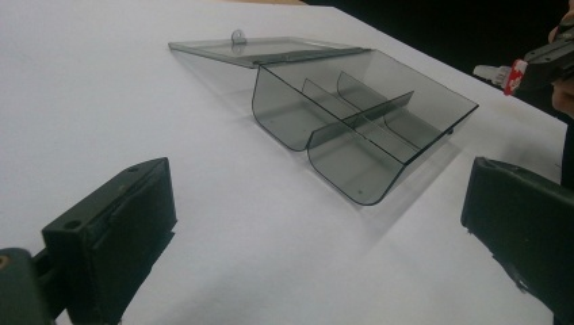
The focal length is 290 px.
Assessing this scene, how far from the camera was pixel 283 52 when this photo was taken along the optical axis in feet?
1.224

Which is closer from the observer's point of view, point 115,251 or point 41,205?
point 115,251

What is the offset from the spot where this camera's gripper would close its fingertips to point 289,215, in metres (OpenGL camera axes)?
(-0.008, -0.024, -0.060)

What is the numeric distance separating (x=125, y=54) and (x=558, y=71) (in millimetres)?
349

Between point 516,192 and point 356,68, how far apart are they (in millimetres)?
279

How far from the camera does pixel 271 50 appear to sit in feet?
1.193

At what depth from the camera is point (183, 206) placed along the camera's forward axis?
0.158 m

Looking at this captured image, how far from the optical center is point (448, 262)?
0.180 metres

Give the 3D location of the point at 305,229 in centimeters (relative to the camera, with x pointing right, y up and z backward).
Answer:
(1.1, -3.8, -16.9)

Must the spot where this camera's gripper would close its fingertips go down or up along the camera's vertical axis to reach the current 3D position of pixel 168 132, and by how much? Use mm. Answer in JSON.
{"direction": "up", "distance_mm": 28}

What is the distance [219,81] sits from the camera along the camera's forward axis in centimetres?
27.1

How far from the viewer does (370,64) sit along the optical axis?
33.9 centimetres

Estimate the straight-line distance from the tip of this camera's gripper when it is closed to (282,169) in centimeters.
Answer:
9.0

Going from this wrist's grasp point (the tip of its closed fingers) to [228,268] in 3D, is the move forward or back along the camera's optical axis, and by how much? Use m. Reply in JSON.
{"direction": "forward", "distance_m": 0.025}

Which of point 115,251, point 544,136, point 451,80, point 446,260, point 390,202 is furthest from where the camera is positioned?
point 451,80

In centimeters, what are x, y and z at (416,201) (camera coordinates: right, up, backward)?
(9.6, -2.8, -21.7)

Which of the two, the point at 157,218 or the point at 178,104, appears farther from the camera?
the point at 178,104

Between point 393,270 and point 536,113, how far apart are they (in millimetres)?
480

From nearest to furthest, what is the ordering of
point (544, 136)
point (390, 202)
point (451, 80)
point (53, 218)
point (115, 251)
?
point (115, 251) < point (53, 218) < point (390, 202) < point (544, 136) < point (451, 80)

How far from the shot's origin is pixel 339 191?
0.661 feet

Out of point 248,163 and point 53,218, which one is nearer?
point 53,218

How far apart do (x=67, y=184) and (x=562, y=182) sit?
0.434 m

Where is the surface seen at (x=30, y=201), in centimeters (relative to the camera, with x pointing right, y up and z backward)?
(-12.0, -1.8, -13.6)

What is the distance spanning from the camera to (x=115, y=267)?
0.198 ft

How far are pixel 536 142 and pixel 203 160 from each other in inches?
16.42

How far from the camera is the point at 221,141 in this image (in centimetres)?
20.8

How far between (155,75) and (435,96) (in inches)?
10.72
